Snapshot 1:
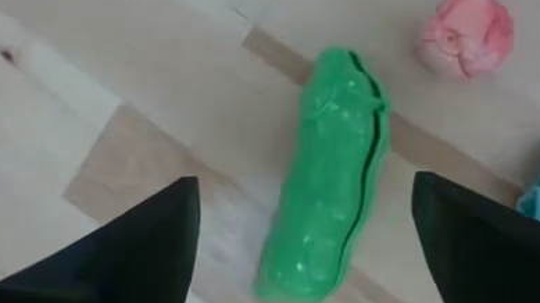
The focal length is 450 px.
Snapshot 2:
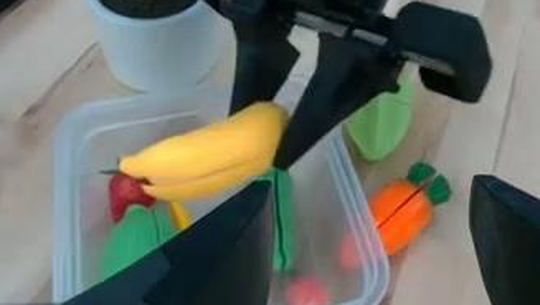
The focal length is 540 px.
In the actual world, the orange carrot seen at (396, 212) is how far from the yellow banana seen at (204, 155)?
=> Around 148 mm.
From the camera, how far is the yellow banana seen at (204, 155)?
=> Around 250 mm.
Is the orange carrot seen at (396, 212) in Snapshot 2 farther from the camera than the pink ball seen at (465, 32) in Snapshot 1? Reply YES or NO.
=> YES.
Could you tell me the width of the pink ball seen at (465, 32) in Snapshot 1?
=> Around 25 mm.
